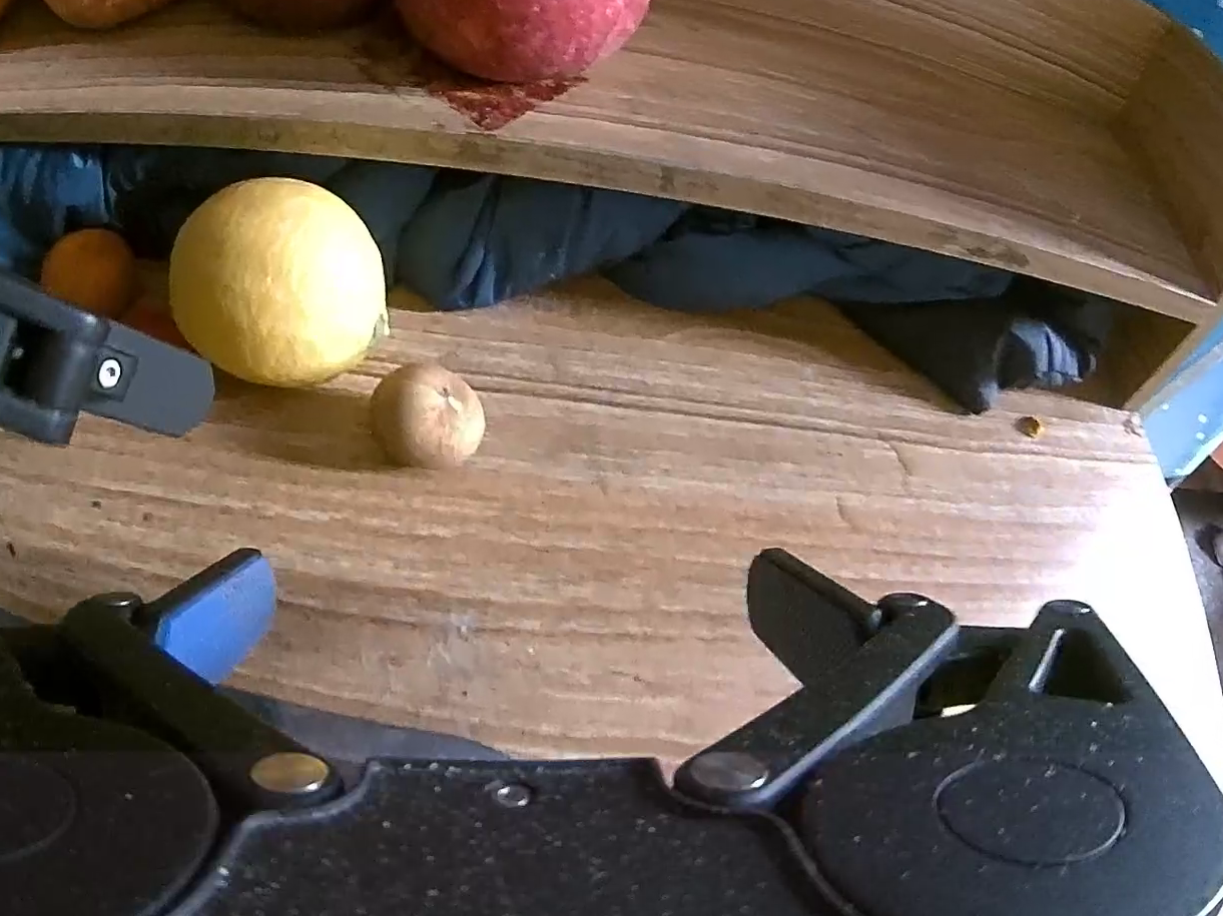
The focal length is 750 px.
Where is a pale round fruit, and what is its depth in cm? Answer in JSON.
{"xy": [427, 415], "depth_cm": 18.2}
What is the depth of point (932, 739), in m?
0.055
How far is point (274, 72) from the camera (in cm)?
19.3
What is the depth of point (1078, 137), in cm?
22.7
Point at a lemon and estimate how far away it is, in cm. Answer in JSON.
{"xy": [276, 271], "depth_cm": 17.6}
